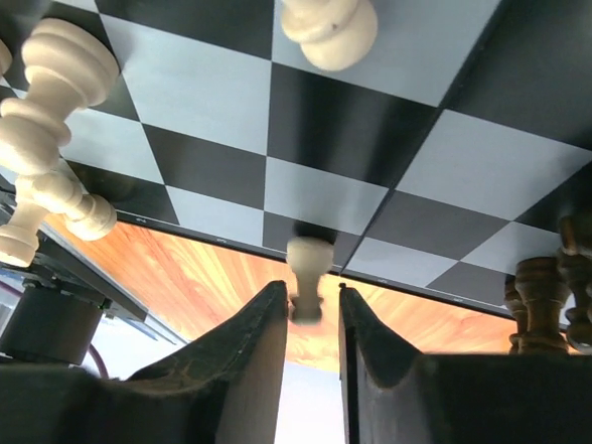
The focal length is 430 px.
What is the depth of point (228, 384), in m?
0.07
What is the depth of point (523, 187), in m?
0.10
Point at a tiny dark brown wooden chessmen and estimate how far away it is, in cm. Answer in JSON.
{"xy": [544, 291], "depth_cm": 12.4}
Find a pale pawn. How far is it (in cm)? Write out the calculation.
Location: (69, 62)
Edges: (9, 169), (86, 32)
Apparent size = √((86 − 9)² + (169 − 32)²) = 157 px
Physical size ≈ 2.9 cm
Distance from the camera = focal length × physical size ÷ apparent size = 430 × 2.9 ÷ 157 = 7.9 cm
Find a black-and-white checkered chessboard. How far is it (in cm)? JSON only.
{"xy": [428, 153], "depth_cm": 9.3}
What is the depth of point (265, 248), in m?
0.17
